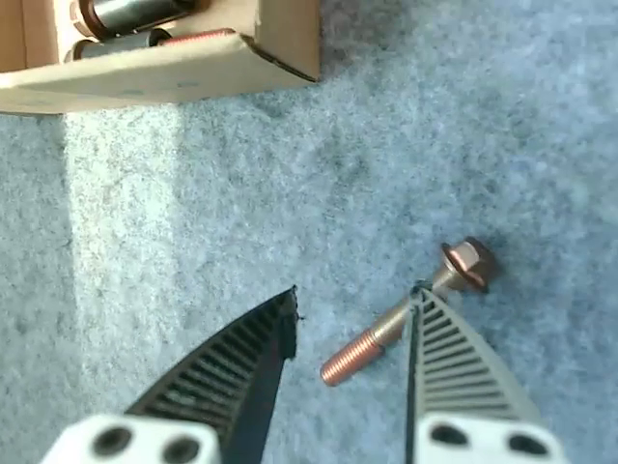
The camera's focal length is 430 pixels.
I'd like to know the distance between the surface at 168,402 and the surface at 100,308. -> around 146 mm
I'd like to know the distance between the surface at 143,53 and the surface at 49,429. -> around 222 mm
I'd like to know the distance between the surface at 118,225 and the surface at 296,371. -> around 105 mm
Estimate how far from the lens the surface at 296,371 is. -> around 174 mm
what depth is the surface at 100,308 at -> around 212 mm
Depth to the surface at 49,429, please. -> around 240 mm
